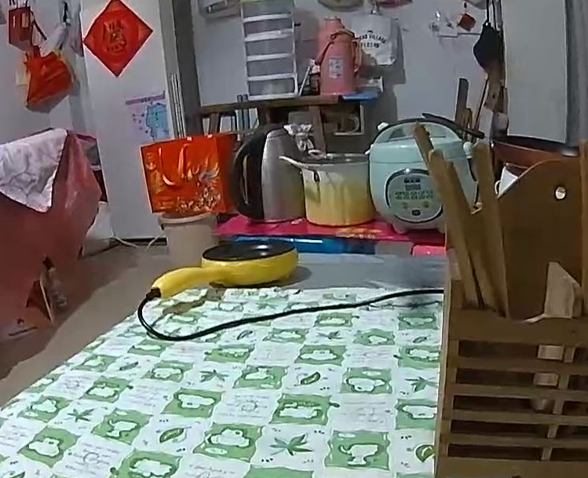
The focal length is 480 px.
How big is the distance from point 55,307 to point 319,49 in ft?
5.31

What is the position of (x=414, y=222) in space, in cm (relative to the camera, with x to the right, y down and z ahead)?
(23.6, -3.7, 93.4)

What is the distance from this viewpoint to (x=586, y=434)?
236 mm

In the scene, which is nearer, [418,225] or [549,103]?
[418,225]

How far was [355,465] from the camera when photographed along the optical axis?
0.947 feet

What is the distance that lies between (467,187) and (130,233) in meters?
2.19

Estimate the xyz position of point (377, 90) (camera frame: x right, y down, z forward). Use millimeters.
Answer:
(390, -730, 2245)

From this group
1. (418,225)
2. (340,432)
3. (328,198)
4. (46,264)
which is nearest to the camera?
(340,432)

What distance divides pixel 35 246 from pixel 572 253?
1755 mm

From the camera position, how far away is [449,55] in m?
2.27

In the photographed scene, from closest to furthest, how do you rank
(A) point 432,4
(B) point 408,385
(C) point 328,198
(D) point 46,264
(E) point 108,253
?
(B) point 408,385 → (C) point 328,198 → (D) point 46,264 → (A) point 432,4 → (E) point 108,253

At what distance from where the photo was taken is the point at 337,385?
0.39 m

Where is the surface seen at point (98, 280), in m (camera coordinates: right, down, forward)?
(-0.958, 0.172, 2.238)

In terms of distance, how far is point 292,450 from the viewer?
0.31 m

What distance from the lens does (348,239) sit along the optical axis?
98.5 centimetres

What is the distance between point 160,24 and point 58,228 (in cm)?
117.7

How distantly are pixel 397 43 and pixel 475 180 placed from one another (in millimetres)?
1628

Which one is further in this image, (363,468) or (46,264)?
(46,264)

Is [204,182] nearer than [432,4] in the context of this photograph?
Yes

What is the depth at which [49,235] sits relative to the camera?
1685mm

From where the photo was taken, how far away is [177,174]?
2067 millimetres

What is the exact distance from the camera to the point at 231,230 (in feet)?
3.63

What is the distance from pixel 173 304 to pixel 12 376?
117.4 cm
